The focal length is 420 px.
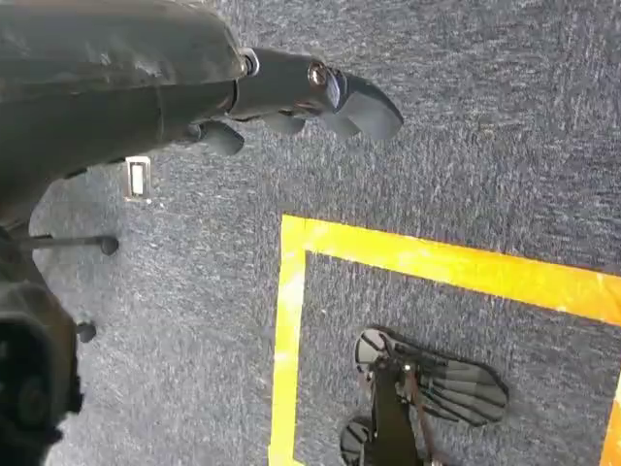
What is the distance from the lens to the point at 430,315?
0.616 meters

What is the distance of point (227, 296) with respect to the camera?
85.9cm

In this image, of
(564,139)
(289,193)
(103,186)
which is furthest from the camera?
(103,186)

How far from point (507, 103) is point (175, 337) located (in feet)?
2.753

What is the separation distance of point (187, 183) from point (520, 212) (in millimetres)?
633

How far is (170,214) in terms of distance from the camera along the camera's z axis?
92.2cm

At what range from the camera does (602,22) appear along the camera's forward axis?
46.3 centimetres

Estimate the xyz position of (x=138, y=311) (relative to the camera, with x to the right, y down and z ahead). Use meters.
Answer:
(-0.446, 0.202, 1.053)

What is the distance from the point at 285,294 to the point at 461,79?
45.5cm

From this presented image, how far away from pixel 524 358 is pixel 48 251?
1328 mm

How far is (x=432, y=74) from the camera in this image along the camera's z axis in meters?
0.566

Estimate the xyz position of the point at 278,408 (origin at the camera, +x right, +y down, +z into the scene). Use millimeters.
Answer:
(-64, 350, 823)

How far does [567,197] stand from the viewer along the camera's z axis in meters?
0.503

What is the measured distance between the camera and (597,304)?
1.636 ft

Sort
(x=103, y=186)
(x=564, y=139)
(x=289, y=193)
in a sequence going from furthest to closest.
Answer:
(x=103, y=186)
(x=289, y=193)
(x=564, y=139)

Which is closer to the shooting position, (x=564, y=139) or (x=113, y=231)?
(x=564, y=139)

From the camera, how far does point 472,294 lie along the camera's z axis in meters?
0.578

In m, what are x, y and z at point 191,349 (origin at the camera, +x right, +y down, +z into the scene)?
(-0.277, 0.270, 0.954)

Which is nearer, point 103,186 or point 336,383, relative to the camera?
point 336,383

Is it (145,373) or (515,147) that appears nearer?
(515,147)

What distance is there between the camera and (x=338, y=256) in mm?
693

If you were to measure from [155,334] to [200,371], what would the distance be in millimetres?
168

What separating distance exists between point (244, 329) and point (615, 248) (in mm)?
631
